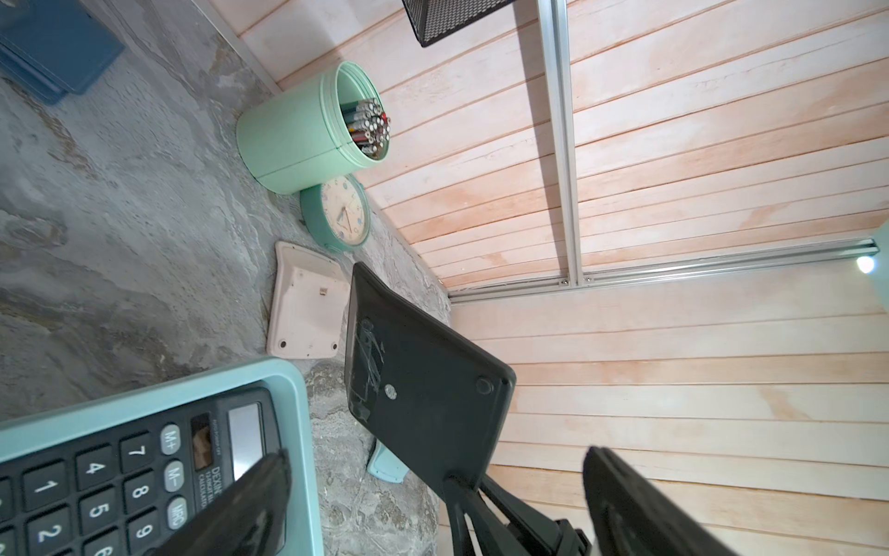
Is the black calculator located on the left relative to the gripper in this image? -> yes
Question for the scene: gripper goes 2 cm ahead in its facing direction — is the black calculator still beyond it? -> yes
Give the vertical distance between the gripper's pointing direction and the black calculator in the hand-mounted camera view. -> down: 8.2 cm
